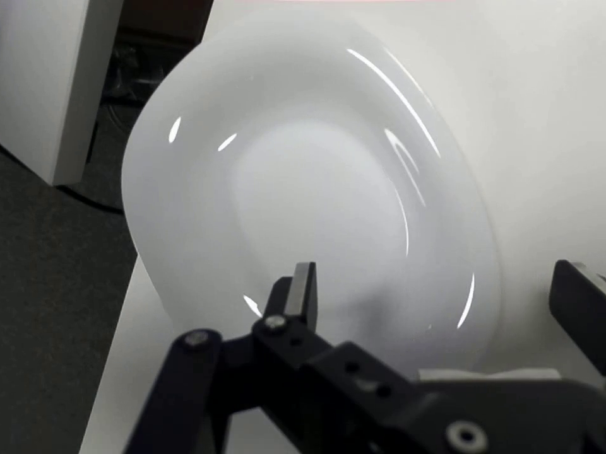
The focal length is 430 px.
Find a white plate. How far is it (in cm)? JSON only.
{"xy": [294, 162], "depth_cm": 25.5}
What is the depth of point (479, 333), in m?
0.234
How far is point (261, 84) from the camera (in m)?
0.246
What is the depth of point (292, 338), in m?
0.109
